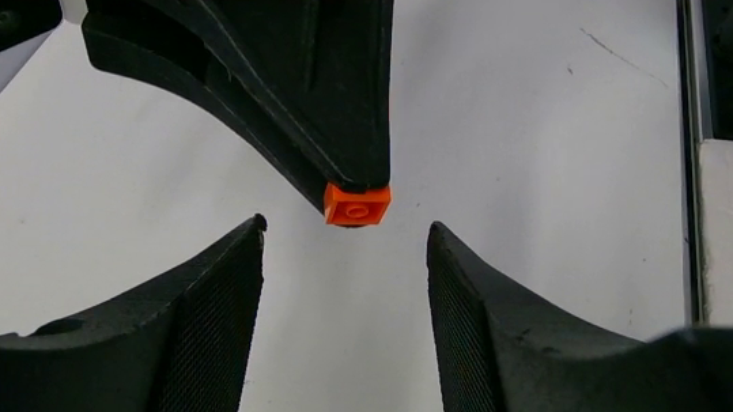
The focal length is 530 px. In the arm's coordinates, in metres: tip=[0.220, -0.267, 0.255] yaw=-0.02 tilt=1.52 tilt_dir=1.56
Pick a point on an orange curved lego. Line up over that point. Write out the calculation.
Orange curved lego: at (346, 208)
Spot straight below the gripper: (342, 231)
Gap right in the picture ≈ 0.003 m
Gap up in the picture ≈ 0.002 m
Picture right, in the arm's axes = (cos(yaw), sin(yaw)) = (cos(-0.02), sin(-0.02)) = (1.000, -0.020)
Picture up, in the arm's axes = (-sin(yaw), cos(yaw)) = (0.020, 1.000)
Move = gap right × picture right + gap up × picture up = 0.003 × (1.000, -0.020) + 0.002 × (0.020, 1.000) = (0.003, 0.002) m
New position = tip + move = (0.220, -0.267) + (0.003, 0.002) = (0.223, -0.265) m
Length of the move = √(0.003² + 0.002²) = 0.004 m
Lined up to begin with (within 0.02 m)? 0.004 < 0.02, so yes
